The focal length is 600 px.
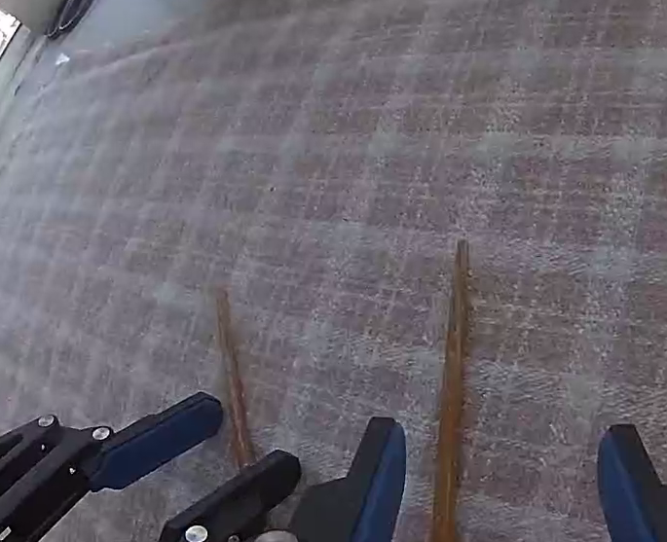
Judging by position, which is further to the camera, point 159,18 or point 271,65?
point 159,18

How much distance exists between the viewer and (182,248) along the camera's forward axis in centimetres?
28.2

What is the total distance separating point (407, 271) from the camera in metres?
0.200

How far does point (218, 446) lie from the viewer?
0.739ft

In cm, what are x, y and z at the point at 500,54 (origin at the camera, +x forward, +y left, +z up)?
(21.1, -6.0, 8.3)

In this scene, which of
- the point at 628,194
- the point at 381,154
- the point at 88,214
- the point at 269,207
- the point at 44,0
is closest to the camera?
the point at 628,194

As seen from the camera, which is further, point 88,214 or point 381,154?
point 88,214

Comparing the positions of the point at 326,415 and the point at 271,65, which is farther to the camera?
the point at 271,65

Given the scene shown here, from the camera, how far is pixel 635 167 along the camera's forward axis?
0.164 metres

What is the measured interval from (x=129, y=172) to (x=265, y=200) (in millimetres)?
134

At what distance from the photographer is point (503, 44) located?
21.2 cm

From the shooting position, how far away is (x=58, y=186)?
0.412 meters

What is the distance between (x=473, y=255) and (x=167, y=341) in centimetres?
14.9

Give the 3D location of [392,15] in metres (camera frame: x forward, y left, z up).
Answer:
(0.255, -0.022, 0.116)

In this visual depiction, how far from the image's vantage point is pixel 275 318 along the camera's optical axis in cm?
22.9

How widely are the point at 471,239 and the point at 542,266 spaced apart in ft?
0.087

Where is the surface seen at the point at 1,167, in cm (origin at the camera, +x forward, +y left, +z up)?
(54.0, 34.6, 10.1)

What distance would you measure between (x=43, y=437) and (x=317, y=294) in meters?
0.121

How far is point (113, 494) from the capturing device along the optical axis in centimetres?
25.9

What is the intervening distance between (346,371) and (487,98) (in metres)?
0.109

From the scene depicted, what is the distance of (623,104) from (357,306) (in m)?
0.113

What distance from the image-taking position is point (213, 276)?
26.1 centimetres

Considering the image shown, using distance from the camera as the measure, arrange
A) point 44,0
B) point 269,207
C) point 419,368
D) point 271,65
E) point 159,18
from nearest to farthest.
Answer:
point 419,368, point 269,207, point 271,65, point 159,18, point 44,0
